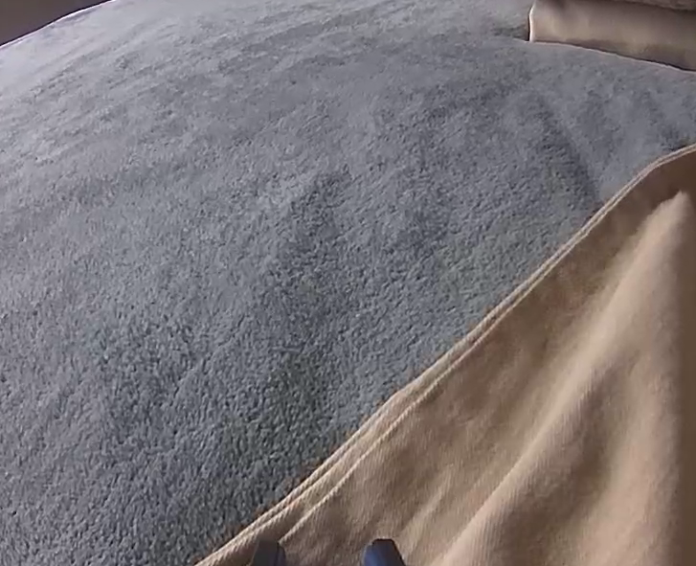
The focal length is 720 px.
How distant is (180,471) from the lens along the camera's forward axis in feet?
0.575

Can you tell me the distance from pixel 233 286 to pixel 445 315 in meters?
0.073

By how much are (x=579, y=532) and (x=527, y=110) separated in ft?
0.812

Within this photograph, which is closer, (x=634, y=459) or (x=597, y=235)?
(x=634, y=459)

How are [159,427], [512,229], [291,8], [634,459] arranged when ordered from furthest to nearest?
1. [291,8]
2. [512,229]
3. [159,427]
4. [634,459]

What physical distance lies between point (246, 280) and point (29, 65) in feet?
1.633

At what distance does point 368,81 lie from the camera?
39.9 centimetres

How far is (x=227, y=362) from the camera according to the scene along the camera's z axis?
20.8 cm

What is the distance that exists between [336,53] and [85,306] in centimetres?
27.6

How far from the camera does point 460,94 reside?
36.5 centimetres

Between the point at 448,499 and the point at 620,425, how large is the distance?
4.5 centimetres

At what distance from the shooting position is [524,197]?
27.0 centimetres

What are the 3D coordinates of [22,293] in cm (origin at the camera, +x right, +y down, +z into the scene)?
(-12.6, 0.1, 25.8)

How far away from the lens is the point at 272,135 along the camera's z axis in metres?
0.350

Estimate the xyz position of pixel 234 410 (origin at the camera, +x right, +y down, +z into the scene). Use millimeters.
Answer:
(-31, 35, 192)

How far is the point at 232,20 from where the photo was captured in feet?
1.927

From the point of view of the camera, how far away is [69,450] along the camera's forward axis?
0.609ft

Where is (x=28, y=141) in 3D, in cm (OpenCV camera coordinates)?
(-19.7, -9.4, 41.1)

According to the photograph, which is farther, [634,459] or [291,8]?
[291,8]

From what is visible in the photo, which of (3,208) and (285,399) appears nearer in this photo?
(285,399)

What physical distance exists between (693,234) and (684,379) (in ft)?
0.229

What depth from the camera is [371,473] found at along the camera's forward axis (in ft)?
0.523

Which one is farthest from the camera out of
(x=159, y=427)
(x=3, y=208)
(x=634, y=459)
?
(x=3, y=208)
